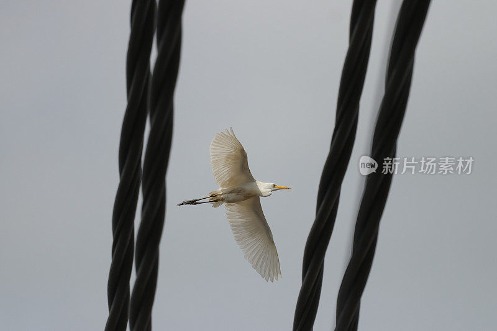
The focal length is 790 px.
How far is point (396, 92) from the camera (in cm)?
188.2
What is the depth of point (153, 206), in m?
1.906
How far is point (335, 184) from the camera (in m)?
1.911
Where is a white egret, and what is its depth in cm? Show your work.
Location: (242, 203)
Edge pixels: (217, 133), (271, 280)
Apparent size = sqrt((271 - 217)**2 + (280 - 133)**2) = 157 px
Physical size ~ 84.0 cm
Depth = focal length * physical size / apparent size = 790 * 84.0 / 157 = 422.7 cm
